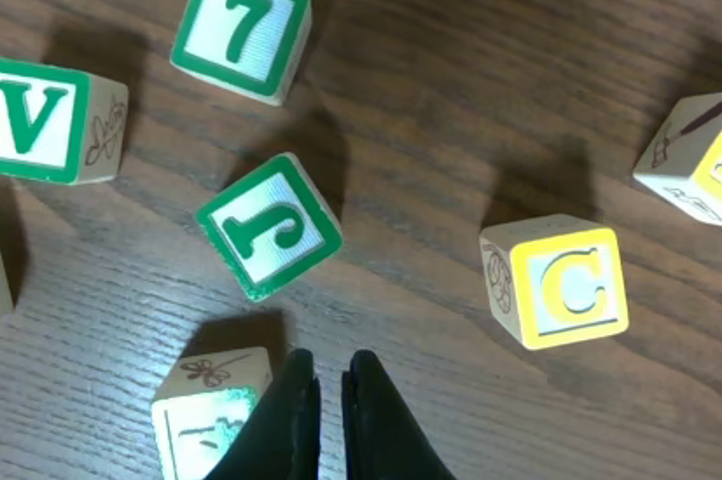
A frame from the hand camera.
> If I push the green-lettered cube located at (49, 110) from its left side, will it move away from the centre or toward the centre of the photo?
toward the centre
> Trimming the picture from its left side, which would disappear sooner: the yellow block located at (565, 260) or the green-lettered block located at (266, 222)?
the green-lettered block
> If the robot was trying to centre the green-lettered cube located at (49, 110), did its aim overshoot to the left?
no
> If the yellow block located at (565, 260) rolls and bumps the green-lettered block located at (266, 222), does the green-lettered block located at (266, 222) get pushed left or right as the camera sees it?
left
> With y pointing up, when moving the mouse from the green-lettered cube located at (49, 110) to the green-lettered block located at (266, 222), is the vertical offset positive or negative?
negative
